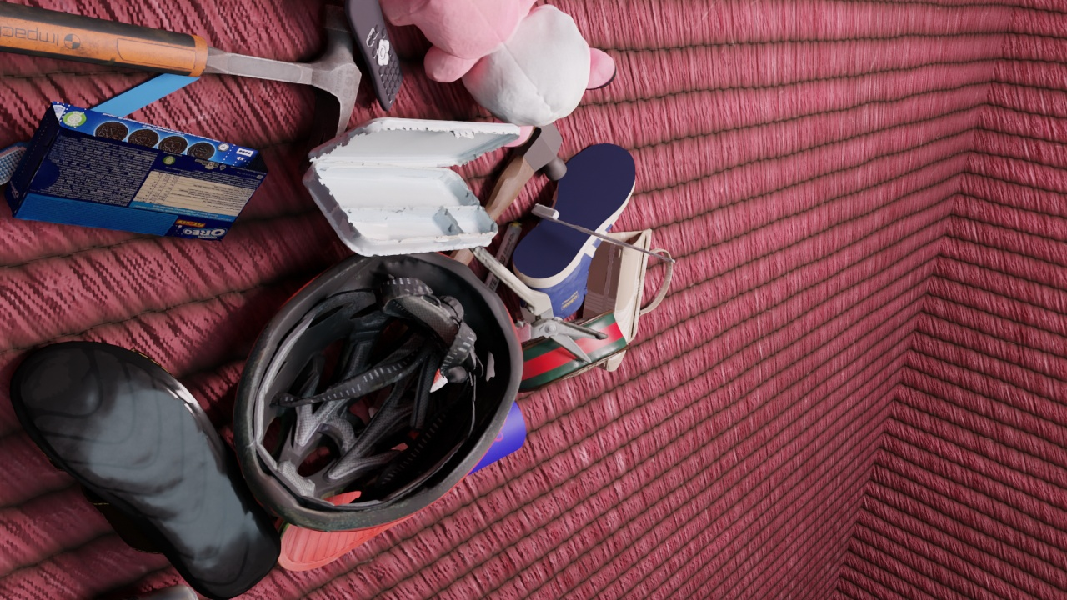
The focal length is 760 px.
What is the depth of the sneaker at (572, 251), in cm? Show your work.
Edge pixels: (626, 150), (553, 312)
True size across the line of sight ~ 21.2 cm
Size in the image = sqrt((626 - 553)**2 + (312 - 150)**2) = 178 px
Depth = focal length * true size / size in the image = 760 * 21.2 / 178 = 90.5 cm
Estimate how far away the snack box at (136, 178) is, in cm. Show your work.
Edge pixels: (21, 157), (242, 208)
True size across the line of sight ~ 15.9 cm
Size in the image = sqrt((242 - 21)**2 + (208 - 157)**2) = 227 px
Depth = focal length * true size / size in the image = 760 * 15.9 / 227 = 53.2 cm
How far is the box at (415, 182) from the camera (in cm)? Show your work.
Edge pixels: (304, 183), (517, 128)
True size across the line of sight ~ 19.1 cm
Size in the image = sqrt((517 - 304)**2 + (183 - 128)**2) = 220 px
Depth = focal length * true size / size in the image = 760 * 19.1 / 220 = 66.0 cm
